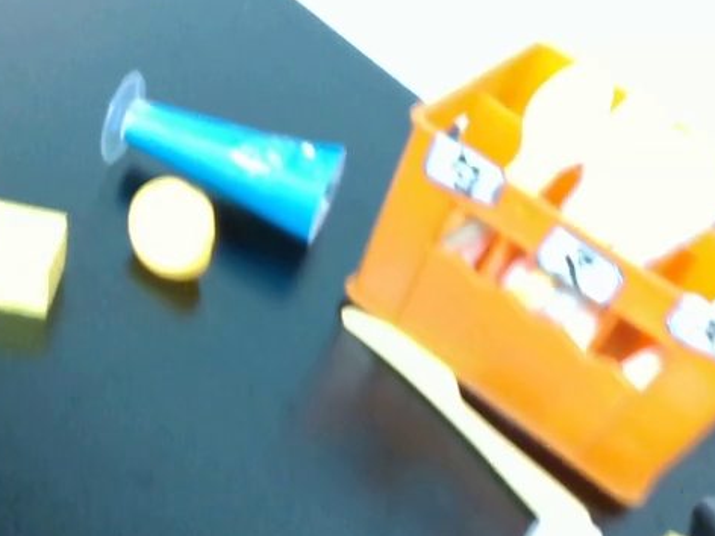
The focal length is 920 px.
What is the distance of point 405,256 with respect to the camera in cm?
49.1

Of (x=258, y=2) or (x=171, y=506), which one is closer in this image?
(x=171, y=506)

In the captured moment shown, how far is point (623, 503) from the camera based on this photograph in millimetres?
485

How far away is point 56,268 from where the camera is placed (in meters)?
0.467

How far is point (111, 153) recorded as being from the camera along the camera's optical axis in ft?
1.810

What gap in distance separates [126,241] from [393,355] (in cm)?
15.9

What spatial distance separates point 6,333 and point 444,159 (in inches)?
8.91

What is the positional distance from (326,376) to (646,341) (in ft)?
0.538

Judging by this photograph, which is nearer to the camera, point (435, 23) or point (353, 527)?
point (353, 527)

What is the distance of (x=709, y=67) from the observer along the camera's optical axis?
61.4 cm

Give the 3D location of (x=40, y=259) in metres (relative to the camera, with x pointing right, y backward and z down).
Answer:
(-0.152, -0.450, -0.004)

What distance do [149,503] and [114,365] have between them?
0.078 meters

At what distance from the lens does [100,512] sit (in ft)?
1.307

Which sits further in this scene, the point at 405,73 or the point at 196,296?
the point at 405,73

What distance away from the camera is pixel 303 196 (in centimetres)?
51.3

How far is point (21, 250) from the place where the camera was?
1.476ft

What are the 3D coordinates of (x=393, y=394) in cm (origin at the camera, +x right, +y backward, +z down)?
(1.9, -49.0, 6.8)

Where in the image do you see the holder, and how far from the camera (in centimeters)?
(574, 330), 44.9 centimeters
